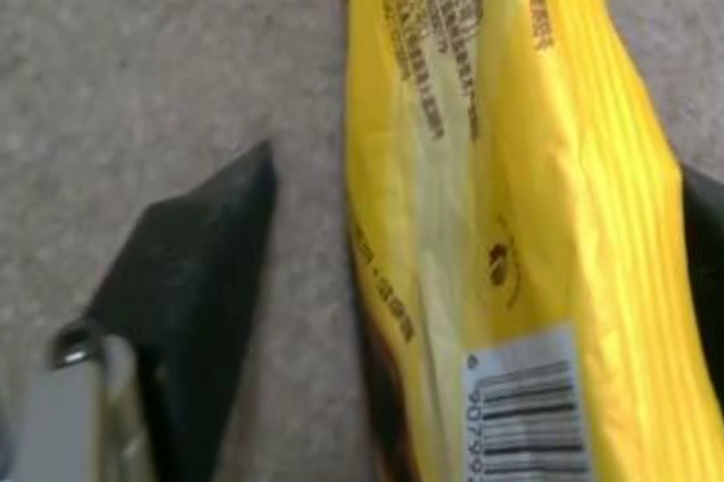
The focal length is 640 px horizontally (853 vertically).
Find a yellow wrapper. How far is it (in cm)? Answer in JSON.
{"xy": [558, 465], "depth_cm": 9.2}
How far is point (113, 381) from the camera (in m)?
0.077
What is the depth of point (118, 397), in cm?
7.6
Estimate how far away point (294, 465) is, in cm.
13.5
